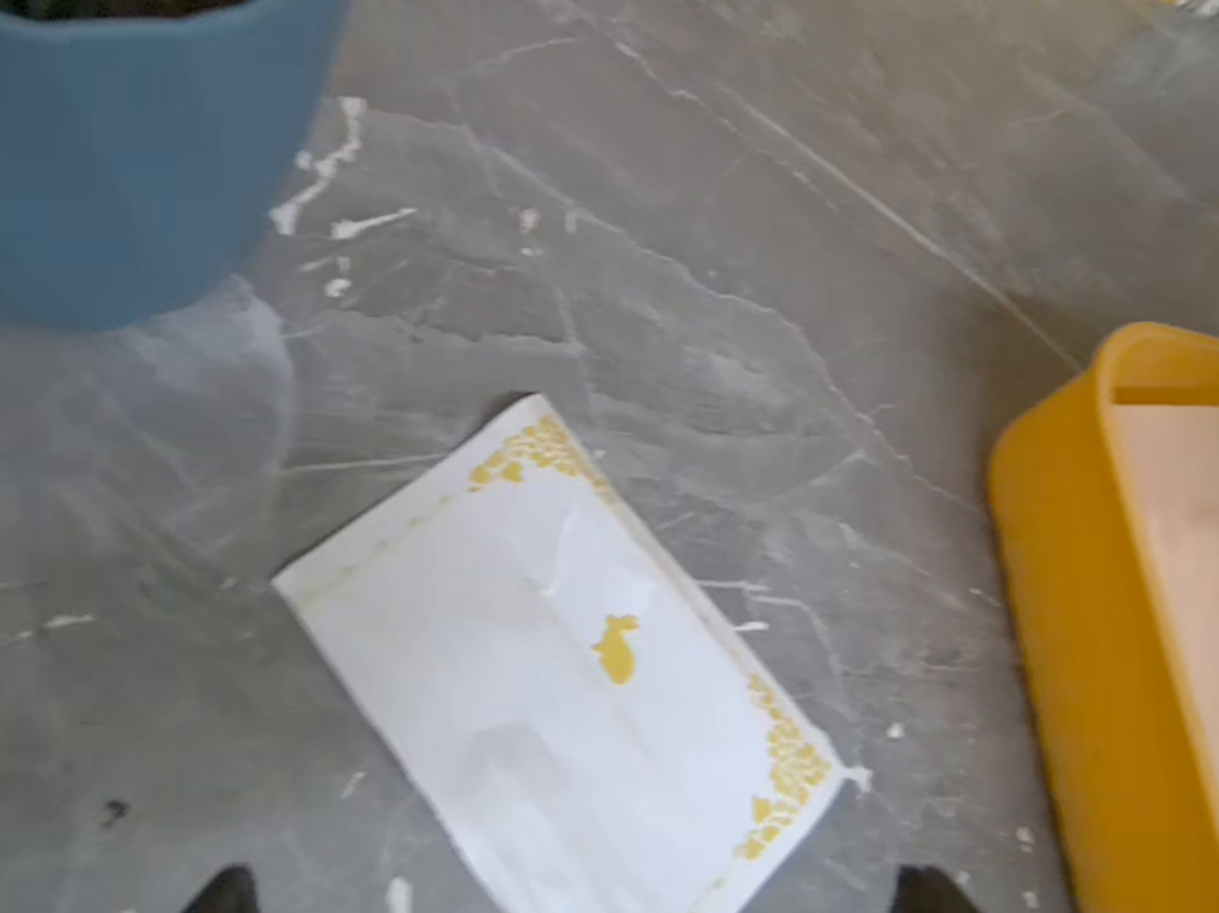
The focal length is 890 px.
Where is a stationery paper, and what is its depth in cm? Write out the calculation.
Pixel: (616, 762)
Edges: (445, 826), (727, 623)
Apparent size = √((727 - 445)² + (826 - 623)²) = 347 px
Actual size ≈ 9.8 cm
Distance from the camera = focal length × actual size / apparent size = 890 × 9.8 / 347 = 25.1 cm
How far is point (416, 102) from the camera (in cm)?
31.2
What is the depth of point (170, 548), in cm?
22.3
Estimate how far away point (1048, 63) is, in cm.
50.5
